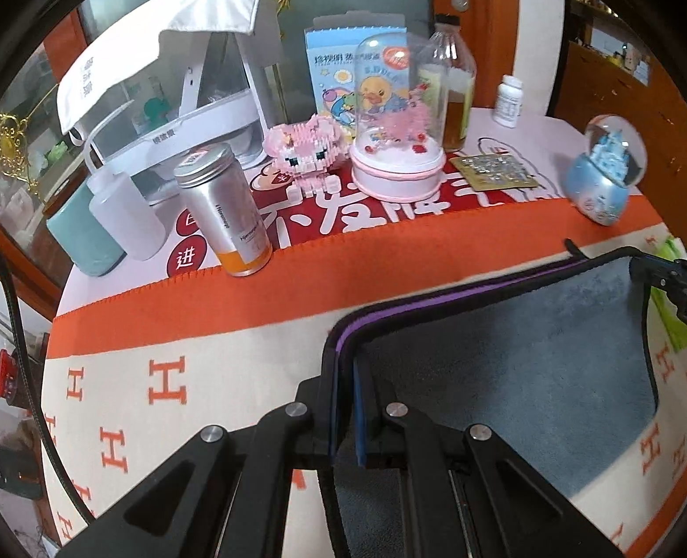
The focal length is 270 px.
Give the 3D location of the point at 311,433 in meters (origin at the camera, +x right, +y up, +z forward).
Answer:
(-0.009, -0.046, 0.071)

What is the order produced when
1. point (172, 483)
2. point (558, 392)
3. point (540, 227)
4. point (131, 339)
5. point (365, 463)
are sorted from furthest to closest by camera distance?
point (540, 227) → point (131, 339) → point (558, 392) → point (365, 463) → point (172, 483)

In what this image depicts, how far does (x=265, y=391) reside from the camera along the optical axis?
0.181 metres

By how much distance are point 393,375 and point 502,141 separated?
42.0 cm

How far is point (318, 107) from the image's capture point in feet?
1.005

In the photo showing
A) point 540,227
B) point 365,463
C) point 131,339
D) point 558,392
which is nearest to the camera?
point 365,463

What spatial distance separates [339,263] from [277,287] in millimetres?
58

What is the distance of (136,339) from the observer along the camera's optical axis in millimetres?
212

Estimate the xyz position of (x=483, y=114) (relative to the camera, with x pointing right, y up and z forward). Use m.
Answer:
(0.282, 0.334, 0.417)

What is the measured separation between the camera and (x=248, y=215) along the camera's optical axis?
20.4 cm

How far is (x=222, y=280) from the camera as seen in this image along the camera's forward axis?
9.47 inches

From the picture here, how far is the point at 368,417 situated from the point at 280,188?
293mm

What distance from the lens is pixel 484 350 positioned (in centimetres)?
16.6

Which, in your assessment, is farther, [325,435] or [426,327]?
[426,327]

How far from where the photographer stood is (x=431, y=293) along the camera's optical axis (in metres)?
0.195

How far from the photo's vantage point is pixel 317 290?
0.737ft

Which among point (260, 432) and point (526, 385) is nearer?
point (260, 432)

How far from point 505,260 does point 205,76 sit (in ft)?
1.250

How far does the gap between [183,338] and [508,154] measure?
480 mm

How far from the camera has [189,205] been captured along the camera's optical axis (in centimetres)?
17.6

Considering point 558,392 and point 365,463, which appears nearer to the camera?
point 365,463

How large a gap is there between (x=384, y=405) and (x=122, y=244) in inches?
13.31

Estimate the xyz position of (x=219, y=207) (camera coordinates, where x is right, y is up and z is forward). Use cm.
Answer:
(-9.1, 5.4, 18.2)
